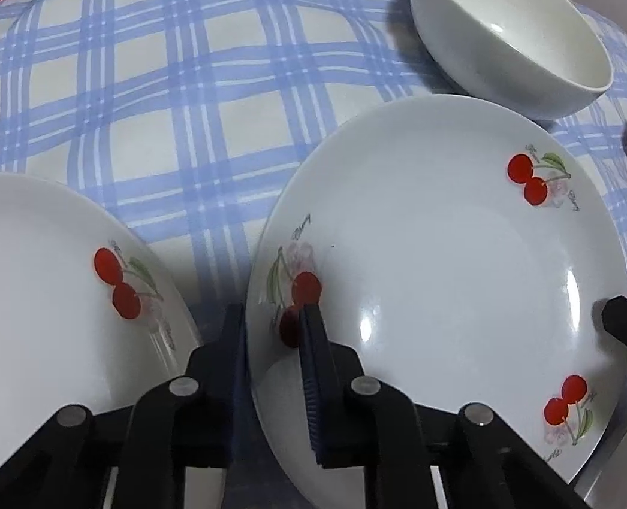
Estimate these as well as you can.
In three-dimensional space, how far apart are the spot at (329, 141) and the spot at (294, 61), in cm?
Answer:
6.5 centimetres
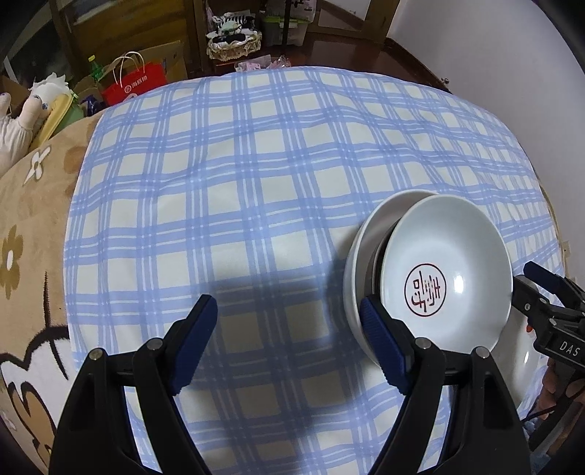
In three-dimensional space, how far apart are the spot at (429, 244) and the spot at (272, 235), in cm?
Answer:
12.4 centimetres
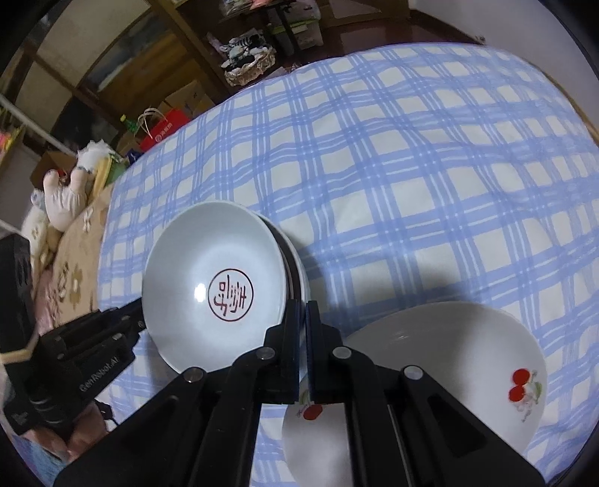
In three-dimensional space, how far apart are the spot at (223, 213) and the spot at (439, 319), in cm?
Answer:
15.2 centimetres
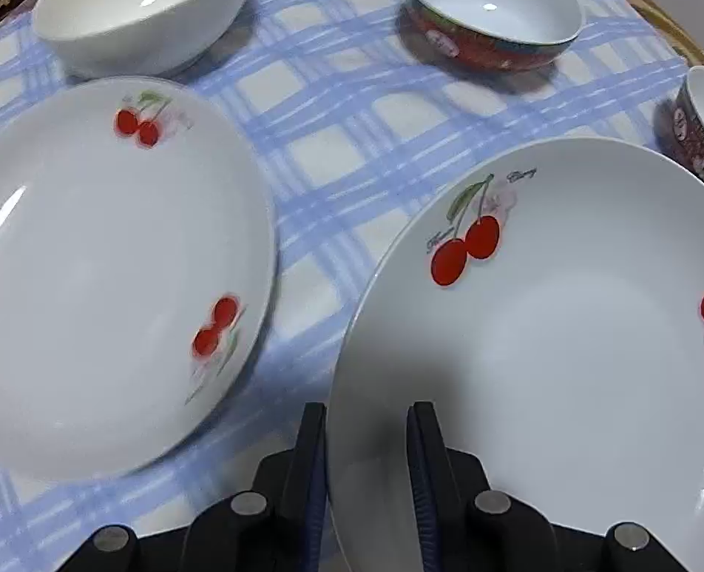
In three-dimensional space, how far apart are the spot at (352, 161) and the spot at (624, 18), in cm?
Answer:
33.1 centimetres
